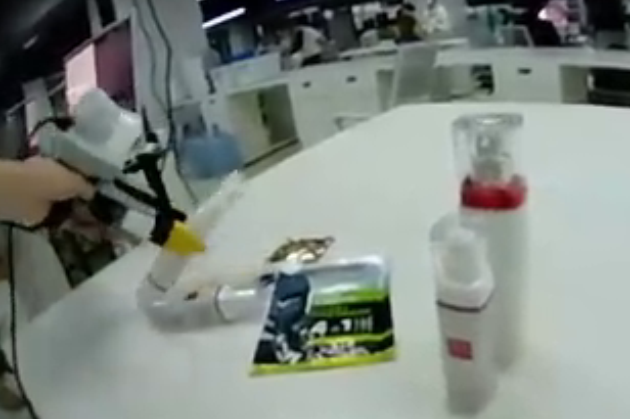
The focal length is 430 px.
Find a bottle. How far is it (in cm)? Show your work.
Location: (463, 278)
Opposite edges: (437, 317), (492, 312)
Size in the image = sqrt((492 - 437)^2 + (317 - 312)^2) = 55 px
Real size: about 3.0 cm
Depth = focal length * real size / size in the image = 430 * 3.0 / 55 = 23.5 cm
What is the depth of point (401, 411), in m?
0.268
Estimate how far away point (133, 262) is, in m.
0.561
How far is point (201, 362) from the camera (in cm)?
34.4
